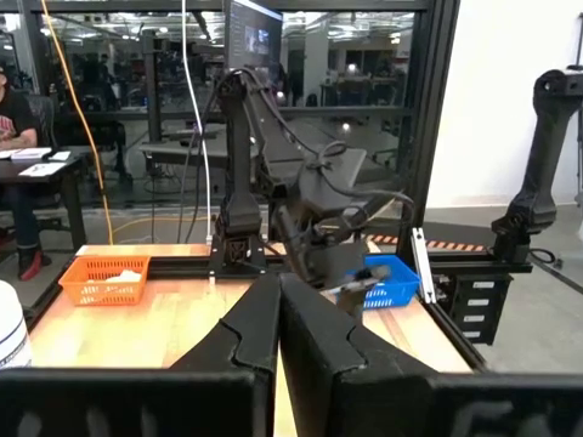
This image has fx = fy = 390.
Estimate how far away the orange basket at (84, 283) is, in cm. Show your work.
True size ≈ 16.5 cm
Edge pixels: (60, 281), (145, 281)
Size in pixels = 145 − 60 = 85 px
Distance from the camera = focal length × true size / size in pixels = 390 × 16.5 / 85 = 75.7 cm
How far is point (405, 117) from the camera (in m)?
3.34
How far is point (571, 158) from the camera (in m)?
3.06
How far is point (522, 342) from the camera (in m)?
1.78
